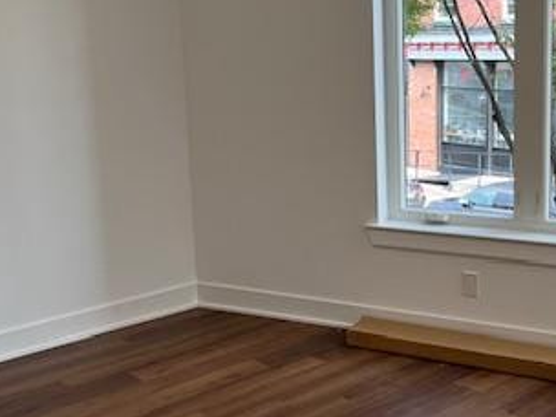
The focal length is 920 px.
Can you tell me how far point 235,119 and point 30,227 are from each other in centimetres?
104

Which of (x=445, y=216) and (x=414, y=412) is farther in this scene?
(x=445, y=216)

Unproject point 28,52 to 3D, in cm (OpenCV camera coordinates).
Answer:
(-105, -67, 401)

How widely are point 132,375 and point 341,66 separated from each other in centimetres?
157

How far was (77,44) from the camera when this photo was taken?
416 centimetres

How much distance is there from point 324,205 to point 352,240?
206mm

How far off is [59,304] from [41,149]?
71 cm

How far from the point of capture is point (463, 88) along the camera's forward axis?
386 centimetres

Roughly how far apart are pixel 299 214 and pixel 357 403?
1126mm

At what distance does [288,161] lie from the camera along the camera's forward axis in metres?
4.26

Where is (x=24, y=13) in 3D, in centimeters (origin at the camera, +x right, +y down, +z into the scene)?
(-106, -82, 398)

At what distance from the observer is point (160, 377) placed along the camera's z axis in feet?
12.5

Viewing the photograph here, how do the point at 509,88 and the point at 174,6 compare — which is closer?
the point at 509,88

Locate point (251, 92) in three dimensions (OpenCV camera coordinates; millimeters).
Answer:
(-120, -542, 4302)

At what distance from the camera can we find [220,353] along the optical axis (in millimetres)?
4011

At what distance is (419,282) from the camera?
400cm

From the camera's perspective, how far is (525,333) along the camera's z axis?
3.73 meters

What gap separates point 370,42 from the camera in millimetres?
3911

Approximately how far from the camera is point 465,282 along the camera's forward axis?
3.86 meters

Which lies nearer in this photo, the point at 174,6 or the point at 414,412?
the point at 414,412

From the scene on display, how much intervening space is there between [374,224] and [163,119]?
3.84 ft
